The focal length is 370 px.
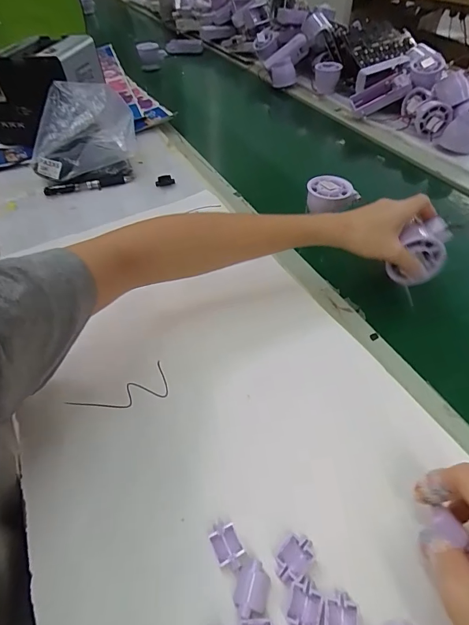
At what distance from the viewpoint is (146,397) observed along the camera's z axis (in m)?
0.332

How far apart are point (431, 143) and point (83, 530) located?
74.8 cm

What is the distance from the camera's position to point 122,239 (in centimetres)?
32.1

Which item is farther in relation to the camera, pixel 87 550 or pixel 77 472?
pixel 77 472

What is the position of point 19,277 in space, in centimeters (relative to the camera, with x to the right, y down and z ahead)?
(-14.1, -2.3, 24.4)

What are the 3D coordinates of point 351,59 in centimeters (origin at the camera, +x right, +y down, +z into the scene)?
(24.1, -52.1, 76.8)

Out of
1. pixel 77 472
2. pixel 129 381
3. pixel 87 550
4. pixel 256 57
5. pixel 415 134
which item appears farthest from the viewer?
pixel 256 57

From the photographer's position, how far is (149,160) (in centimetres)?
63.6

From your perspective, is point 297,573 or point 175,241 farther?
point 175,241

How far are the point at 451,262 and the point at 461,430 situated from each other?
0.837ft

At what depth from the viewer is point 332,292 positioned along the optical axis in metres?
0.421

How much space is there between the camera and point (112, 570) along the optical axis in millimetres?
271

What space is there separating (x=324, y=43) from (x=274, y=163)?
312 mm

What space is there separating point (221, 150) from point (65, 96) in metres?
0.593

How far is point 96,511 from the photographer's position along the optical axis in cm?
29.2

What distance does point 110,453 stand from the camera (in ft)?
1.028

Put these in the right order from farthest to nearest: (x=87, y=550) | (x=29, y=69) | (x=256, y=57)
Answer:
(x=256, y=57) > (x=29, y=69) > (x=87, y=550)

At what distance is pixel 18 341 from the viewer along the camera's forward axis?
23.5 cm

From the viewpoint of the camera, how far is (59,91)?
1.808 feet

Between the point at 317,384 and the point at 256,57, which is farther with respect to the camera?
the point at 256,57

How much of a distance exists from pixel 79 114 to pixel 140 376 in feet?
1.488

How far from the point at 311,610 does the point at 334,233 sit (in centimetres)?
29.2

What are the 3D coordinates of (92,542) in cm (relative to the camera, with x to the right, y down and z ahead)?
(-10.6, 17.2, 28.0)
